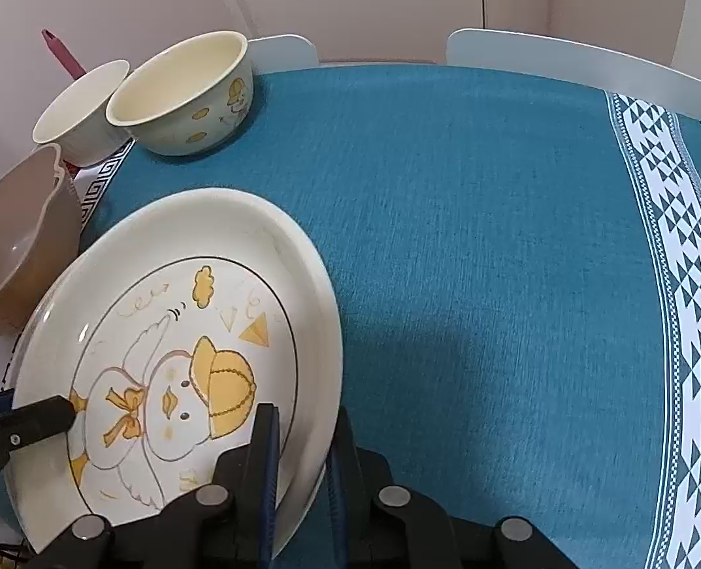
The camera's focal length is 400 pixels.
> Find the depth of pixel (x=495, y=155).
21.9 centimetres
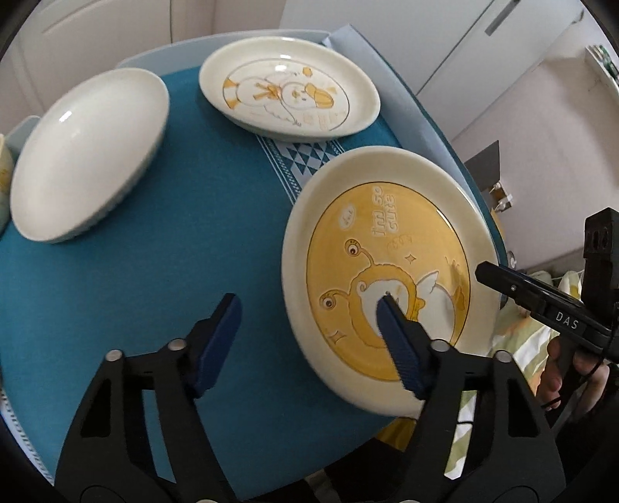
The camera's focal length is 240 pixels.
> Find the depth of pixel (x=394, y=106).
22.4 centimetres
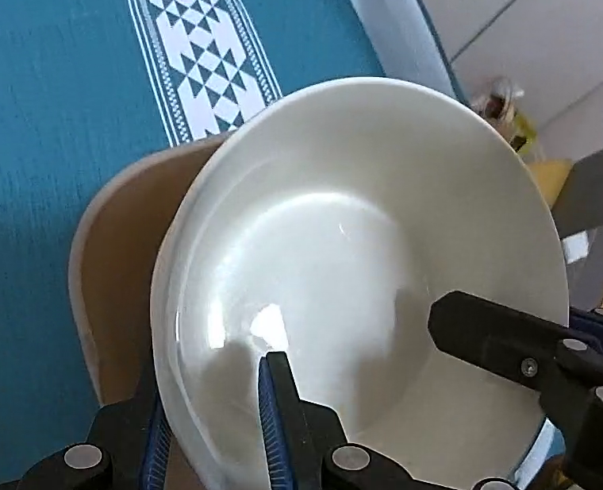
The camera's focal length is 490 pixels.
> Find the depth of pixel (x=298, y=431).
8.8 centimetres
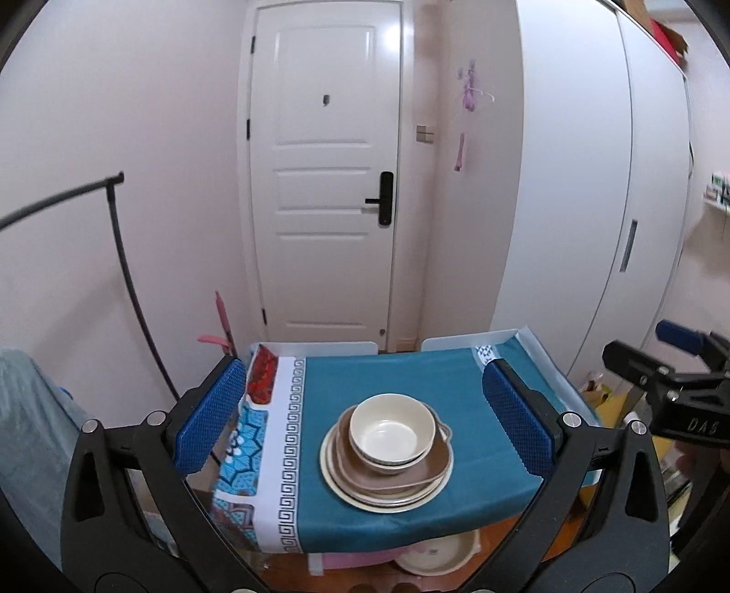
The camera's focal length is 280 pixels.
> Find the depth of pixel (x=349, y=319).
162.7 centimetres
